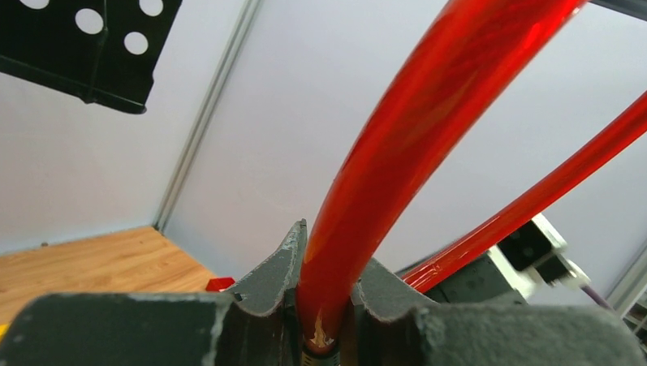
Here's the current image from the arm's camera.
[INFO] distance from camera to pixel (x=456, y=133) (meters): 0.060
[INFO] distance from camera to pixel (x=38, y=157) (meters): 0.648
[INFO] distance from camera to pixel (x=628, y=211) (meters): 0.648
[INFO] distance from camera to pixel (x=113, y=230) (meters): 0.889
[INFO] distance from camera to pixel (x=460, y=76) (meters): 0.055
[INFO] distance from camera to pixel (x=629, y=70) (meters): 0.648
